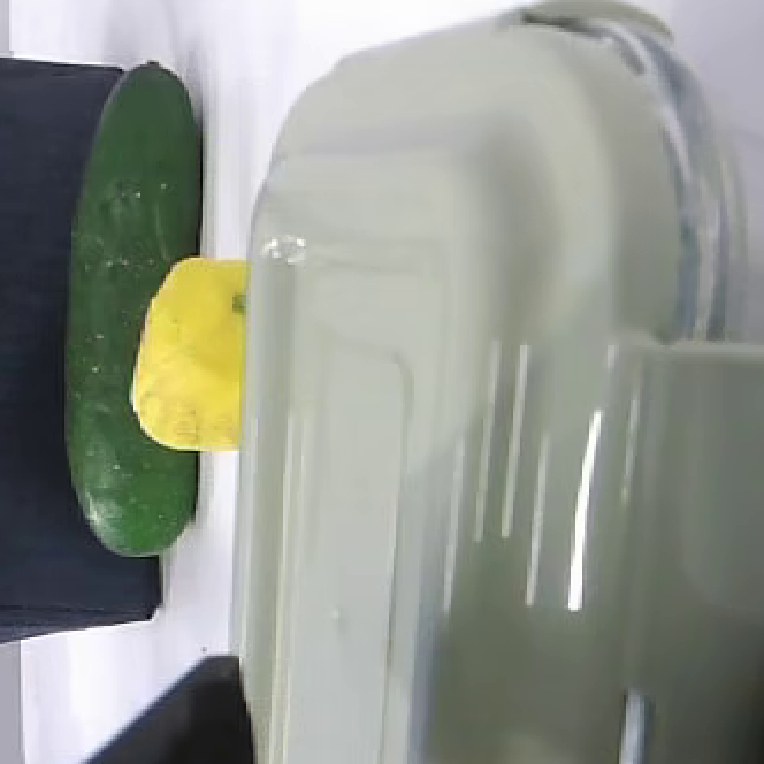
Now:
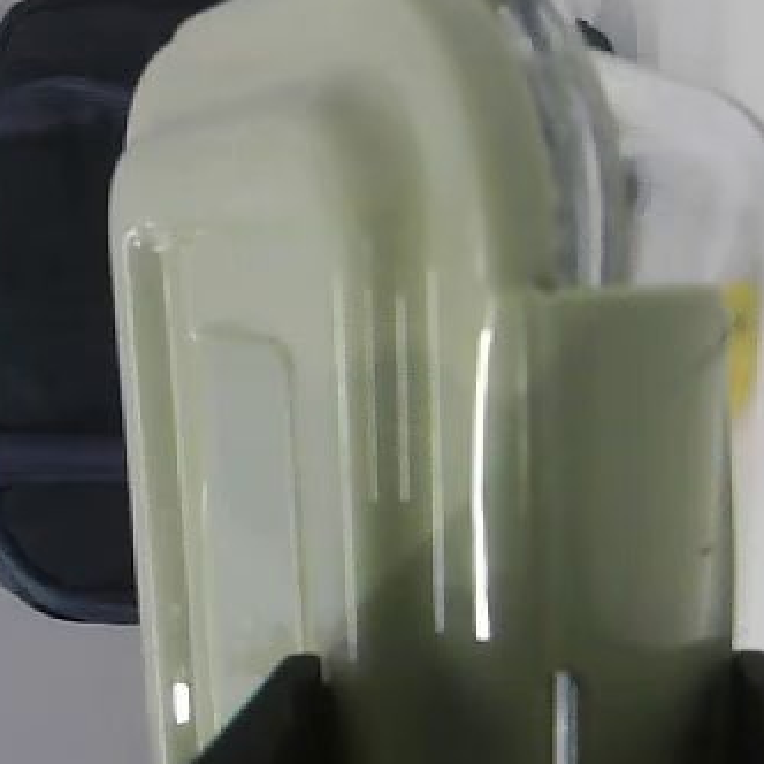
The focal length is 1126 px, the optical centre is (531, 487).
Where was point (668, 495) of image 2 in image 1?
moved
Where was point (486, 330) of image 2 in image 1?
moved
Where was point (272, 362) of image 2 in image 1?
moved
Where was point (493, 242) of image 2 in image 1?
moved
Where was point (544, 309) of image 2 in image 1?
moved
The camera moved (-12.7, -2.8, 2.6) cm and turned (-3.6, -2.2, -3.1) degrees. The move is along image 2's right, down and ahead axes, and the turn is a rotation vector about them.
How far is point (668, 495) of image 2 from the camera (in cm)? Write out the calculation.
Match in image 1: it moved, so can't triangulate
Depth ≈ 9.3 cm
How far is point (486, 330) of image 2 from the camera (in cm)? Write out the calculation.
Match in image 1: it moved, so can't triangulate
Depth ≈ 8.9 cm
